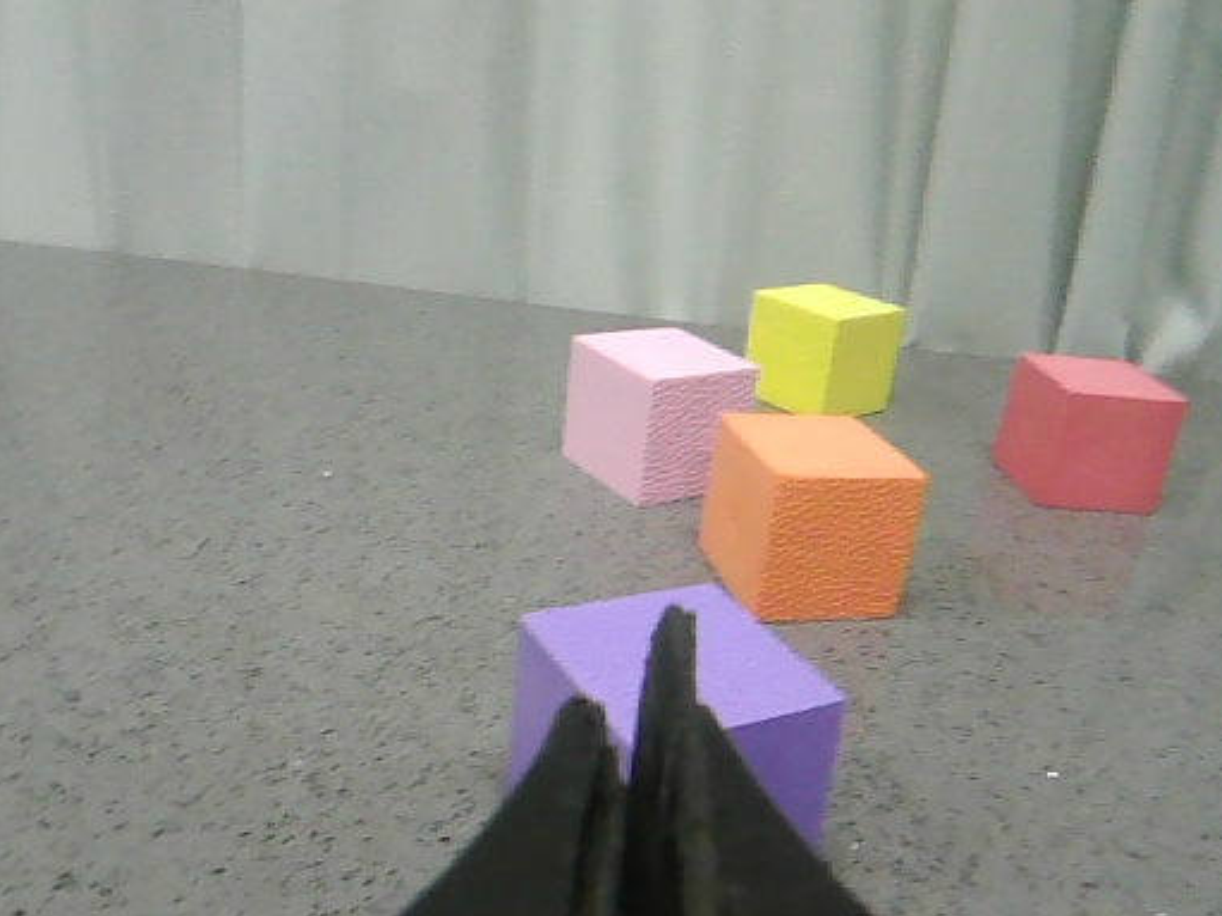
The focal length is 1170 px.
Q: How wide is the orange foam cube near x=814, y=501, so I know how far to open the claw (cm)?
A: 8.4
Q: Is the top block near x=823, y=340 farther from the camera than the orange foam cube near x=814, y=501, or is it the other way around?
A: top block
